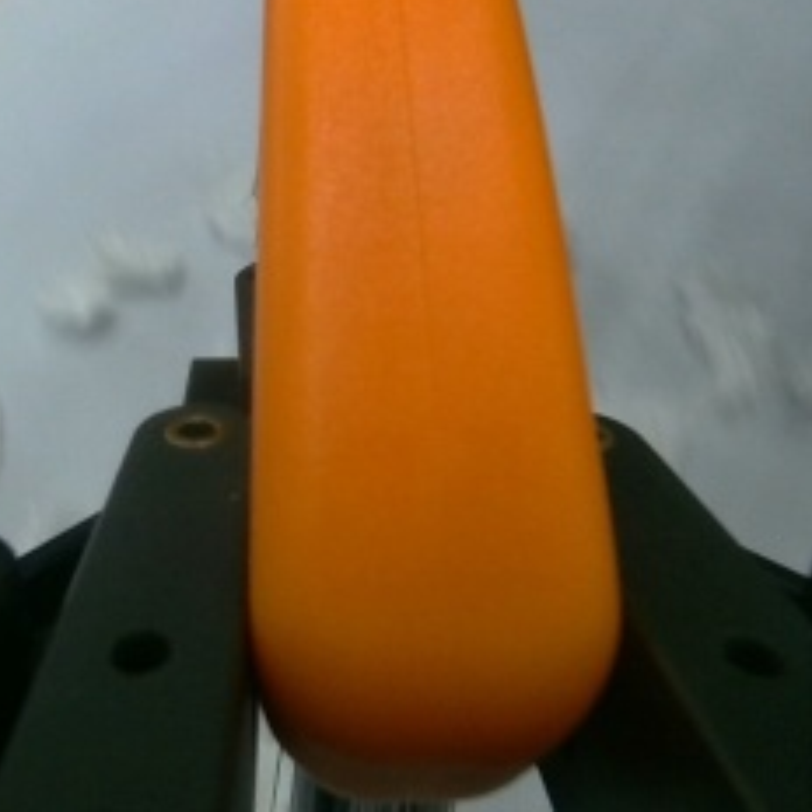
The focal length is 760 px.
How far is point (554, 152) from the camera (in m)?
0.309
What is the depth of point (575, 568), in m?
0.062
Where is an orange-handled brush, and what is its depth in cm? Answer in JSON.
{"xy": [435, 586], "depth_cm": 6.1}
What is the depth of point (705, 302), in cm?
26.6
